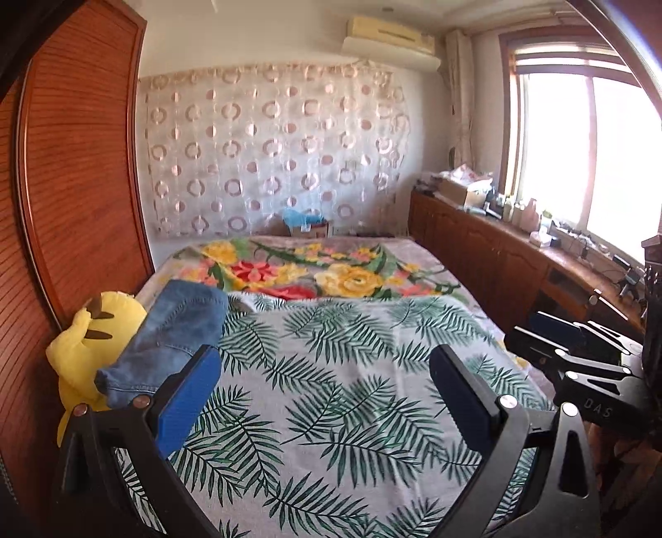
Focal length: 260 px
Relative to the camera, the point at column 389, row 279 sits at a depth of 1.1 meters.
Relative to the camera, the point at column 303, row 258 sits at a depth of 1.3 meters.
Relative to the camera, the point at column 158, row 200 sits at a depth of 1.7 meters.
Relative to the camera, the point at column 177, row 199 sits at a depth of 1.7 meters.
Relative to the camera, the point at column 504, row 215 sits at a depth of 1.4 meters.
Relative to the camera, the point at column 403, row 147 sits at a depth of 1.9 meters.
